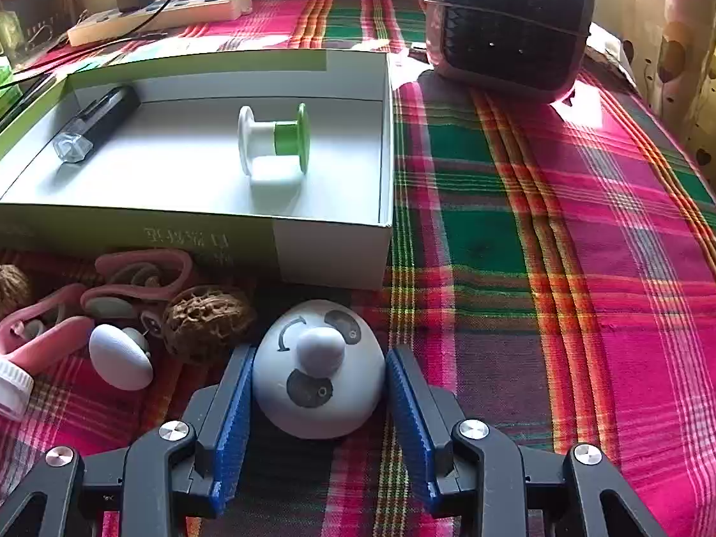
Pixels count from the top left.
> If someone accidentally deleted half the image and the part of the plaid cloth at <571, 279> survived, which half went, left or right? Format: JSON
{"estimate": "left"}
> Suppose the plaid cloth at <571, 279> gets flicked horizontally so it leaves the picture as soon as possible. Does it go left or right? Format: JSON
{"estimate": "right"}
